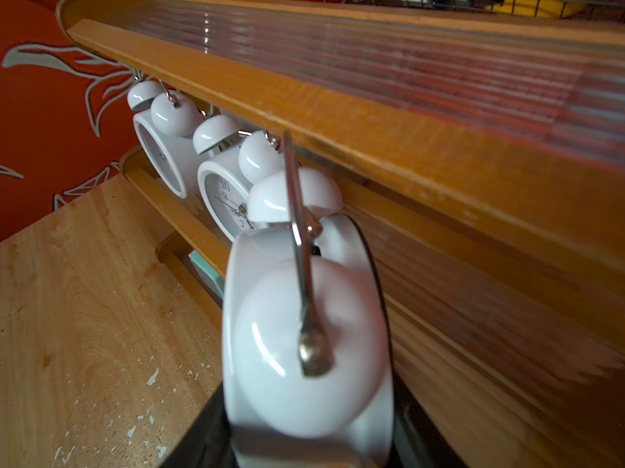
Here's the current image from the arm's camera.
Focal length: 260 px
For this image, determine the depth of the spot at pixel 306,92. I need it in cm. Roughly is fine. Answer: approx. 10 cm
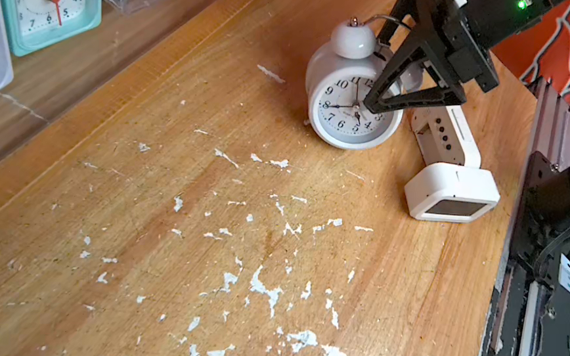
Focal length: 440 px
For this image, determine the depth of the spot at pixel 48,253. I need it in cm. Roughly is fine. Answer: approx. 28 cm
